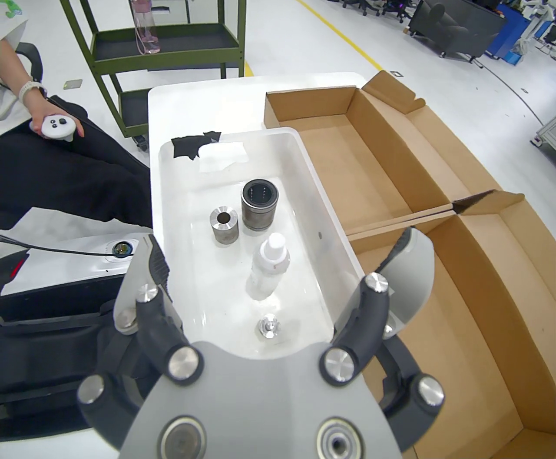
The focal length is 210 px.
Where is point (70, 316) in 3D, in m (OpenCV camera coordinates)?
(-0.588, 0.283, 0.561)

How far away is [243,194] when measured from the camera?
0.279 m

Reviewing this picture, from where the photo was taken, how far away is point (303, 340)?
10.39 inches

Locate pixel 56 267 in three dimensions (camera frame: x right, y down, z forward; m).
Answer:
(-0.527, 0.119, 0.473)

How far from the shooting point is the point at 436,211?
29.7 centimetres

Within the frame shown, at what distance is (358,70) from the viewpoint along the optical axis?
1851 millimetres

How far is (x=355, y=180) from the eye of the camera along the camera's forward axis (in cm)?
39.6

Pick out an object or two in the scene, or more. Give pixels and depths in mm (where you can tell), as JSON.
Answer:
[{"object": "small metal fitting", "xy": [267, 327], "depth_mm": 268}, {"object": "clear tray", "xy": [325, 221]}, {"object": "dark bearing", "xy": [258, 205], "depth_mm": 271}, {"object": "grey bushing", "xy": [223, 223], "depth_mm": 293}, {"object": "white bottle", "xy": [269, 264], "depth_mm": 195}]

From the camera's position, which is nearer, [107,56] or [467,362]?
[467,362]

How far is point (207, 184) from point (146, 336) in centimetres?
30.8

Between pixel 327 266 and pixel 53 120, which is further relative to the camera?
pixel 53 120

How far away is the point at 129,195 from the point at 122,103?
951 mm

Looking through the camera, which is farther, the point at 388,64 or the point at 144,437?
the point at 388,64

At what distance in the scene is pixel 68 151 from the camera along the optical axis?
467mm

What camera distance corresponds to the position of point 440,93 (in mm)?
1855

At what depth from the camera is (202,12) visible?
131.8 cm

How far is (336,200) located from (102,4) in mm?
3596

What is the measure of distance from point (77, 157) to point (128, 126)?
2.381 ft
